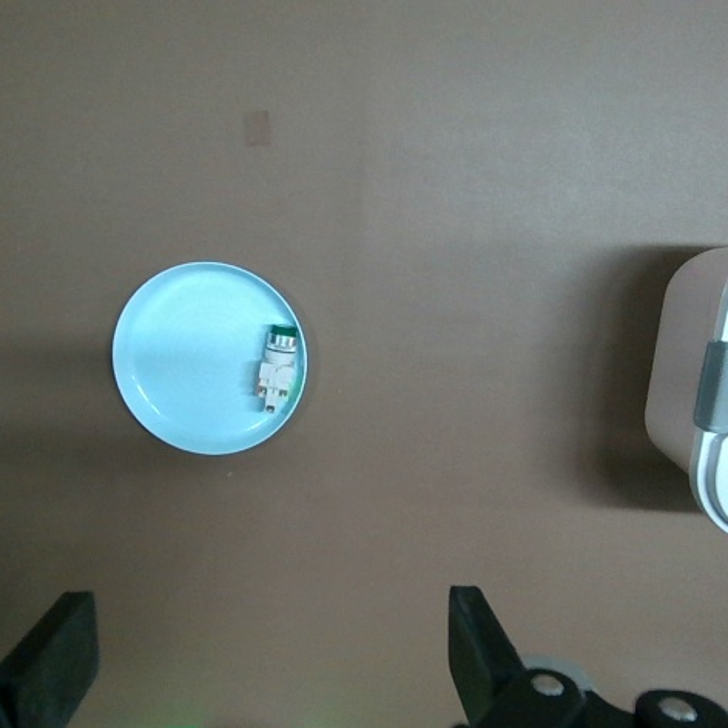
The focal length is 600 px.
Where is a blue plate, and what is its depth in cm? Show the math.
Location: (190, 335)
Edge pixels: (113, 358), (306, 358)
Span in pixels = 306 − 113 = 193 px
Actual span ≈ 18.5 cm
Distance = focal length × actual span / span in pixels = 600 × 18.5 / 193 = 57.5 cm
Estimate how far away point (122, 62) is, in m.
0.529
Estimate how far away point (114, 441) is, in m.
0.603
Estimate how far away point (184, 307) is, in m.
0.571
